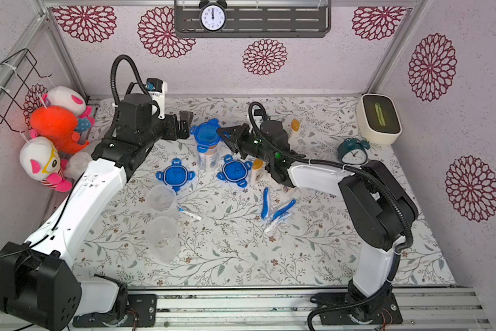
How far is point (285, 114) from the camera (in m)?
1.188
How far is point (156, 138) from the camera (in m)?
0.676
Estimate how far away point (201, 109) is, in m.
1.204
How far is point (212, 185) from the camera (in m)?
0.984
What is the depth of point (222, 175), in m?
1.005
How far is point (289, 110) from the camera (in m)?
1.204
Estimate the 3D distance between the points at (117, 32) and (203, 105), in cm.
42.0
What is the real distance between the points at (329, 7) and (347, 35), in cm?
20.1
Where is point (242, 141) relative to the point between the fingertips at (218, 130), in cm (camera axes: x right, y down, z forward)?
6.6, 2.6, -7.9
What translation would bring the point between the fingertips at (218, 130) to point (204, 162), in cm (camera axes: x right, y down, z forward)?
-4.3, 10.3, 6.9
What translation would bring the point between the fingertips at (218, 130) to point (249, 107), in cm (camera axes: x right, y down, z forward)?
8.1, -6.4, -11.3
